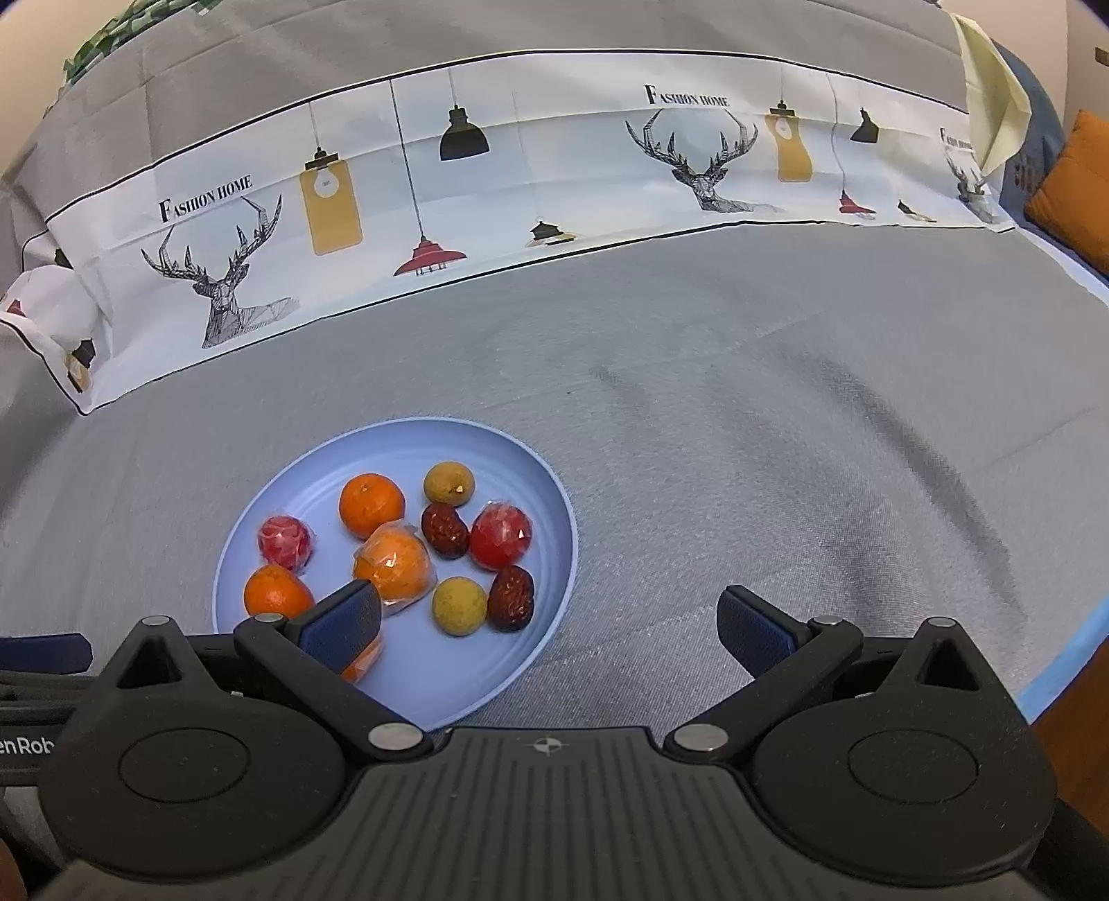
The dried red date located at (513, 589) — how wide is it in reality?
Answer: approximately 2.0 cm
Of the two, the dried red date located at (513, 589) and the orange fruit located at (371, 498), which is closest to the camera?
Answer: the dried red date
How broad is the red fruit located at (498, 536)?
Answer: approximately 2.9 cm
